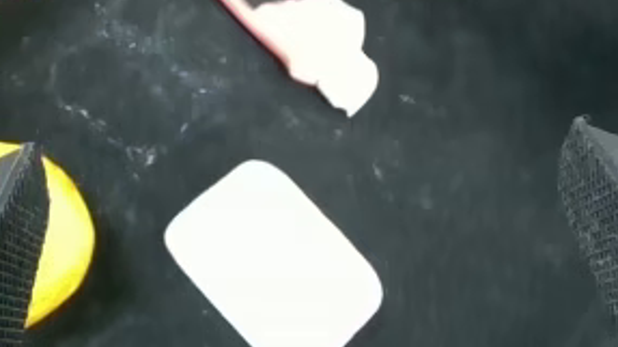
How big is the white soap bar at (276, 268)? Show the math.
Actual size ≈ 8.8 cm
Edge pixels: (205, 192), (346, 343)
Apparent size = √((346 - 205)² + (343 - 192)²) = 207 px
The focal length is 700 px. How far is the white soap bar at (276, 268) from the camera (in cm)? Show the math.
Depth = focal length · actual size / apparent size = 700 · 8.8 / 207 = 29.8 cm
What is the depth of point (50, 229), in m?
0.252
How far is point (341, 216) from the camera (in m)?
0.328
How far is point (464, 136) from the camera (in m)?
0.366
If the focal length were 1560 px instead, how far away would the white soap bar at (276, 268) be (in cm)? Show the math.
Depth = focal length · actual size / apparent size = 1560 · 8.8 / 207 = 66.3 cm
